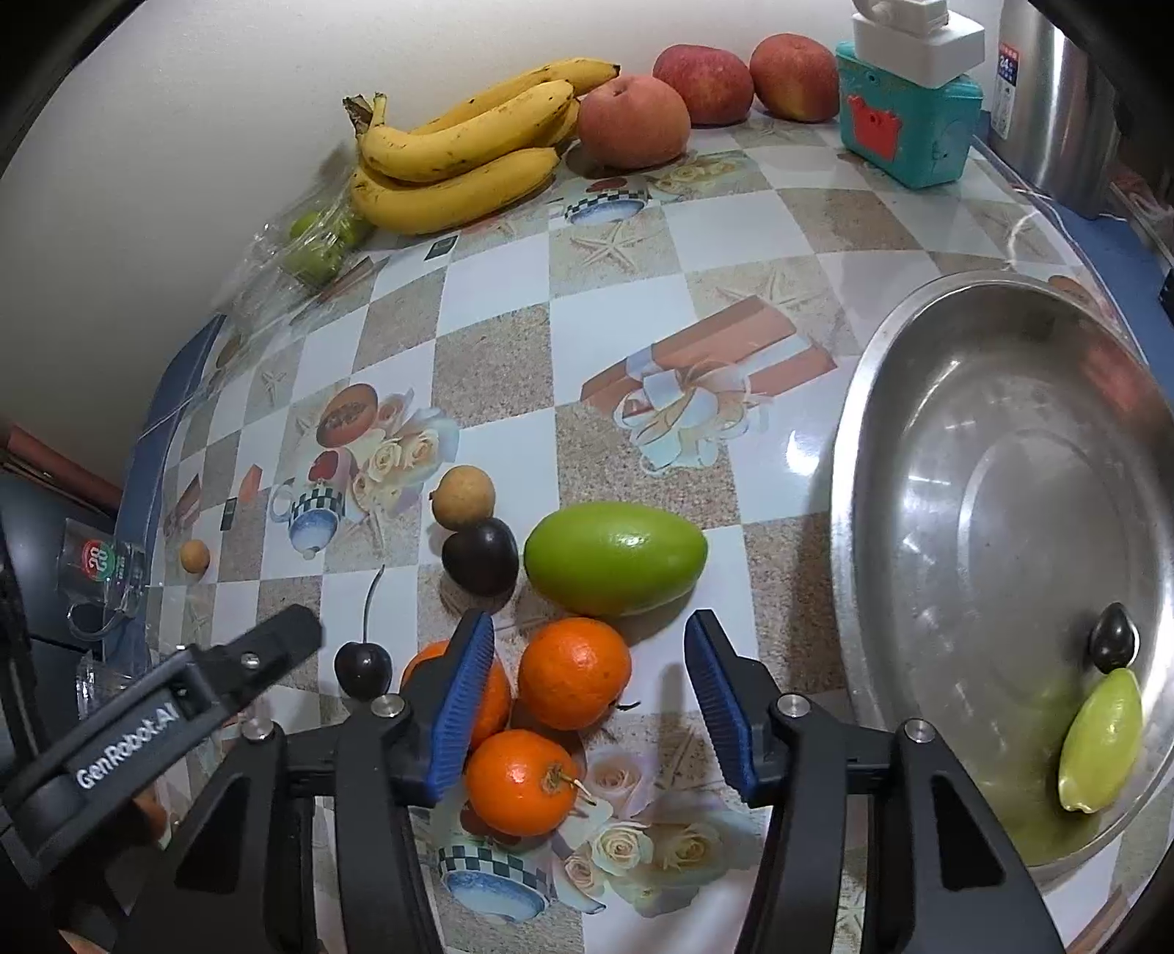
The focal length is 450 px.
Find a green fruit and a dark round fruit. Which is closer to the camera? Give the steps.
Green fruit: pixel (605, 558), depth ≈ 13.1 cm
Dark round fruit: pixel (478, 558), depth ≈ 15.5 cm
Comparison: 13.1 < 15.5
Closer: green fruit
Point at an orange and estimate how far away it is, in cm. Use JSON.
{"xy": [577, 667], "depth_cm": 12.1}
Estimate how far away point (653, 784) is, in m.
0.132
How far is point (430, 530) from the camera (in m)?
0.192
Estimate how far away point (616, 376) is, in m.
0.184
